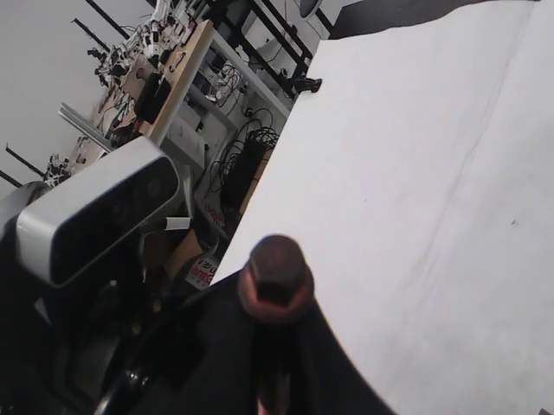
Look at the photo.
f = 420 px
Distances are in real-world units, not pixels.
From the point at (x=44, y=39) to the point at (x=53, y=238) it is 2757 millimetres.
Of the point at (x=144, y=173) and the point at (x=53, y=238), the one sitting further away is the point at (x=144, y=173).
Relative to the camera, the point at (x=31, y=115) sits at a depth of 2443 millimetres.
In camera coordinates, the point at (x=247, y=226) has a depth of 627 millimetres.
